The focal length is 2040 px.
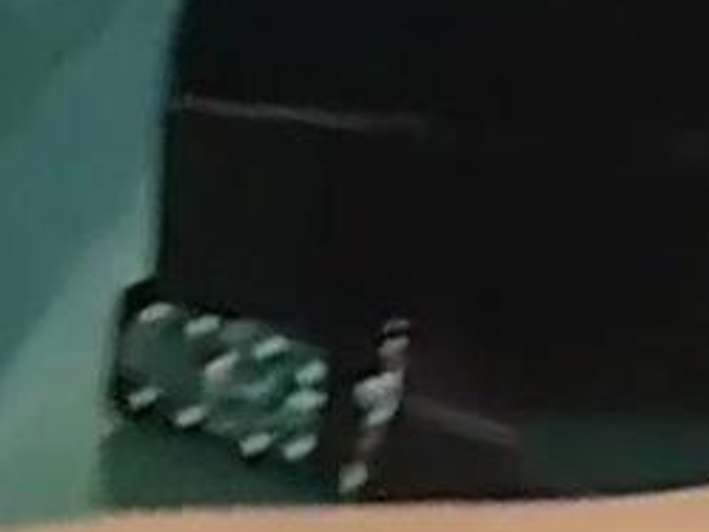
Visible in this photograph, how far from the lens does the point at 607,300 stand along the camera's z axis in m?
1.147

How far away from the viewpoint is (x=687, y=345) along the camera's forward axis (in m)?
1.186

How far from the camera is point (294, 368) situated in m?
0.532

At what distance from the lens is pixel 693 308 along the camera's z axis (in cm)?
116.0

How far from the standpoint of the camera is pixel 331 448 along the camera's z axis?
53.3cm

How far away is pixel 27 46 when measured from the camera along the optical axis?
896 mm
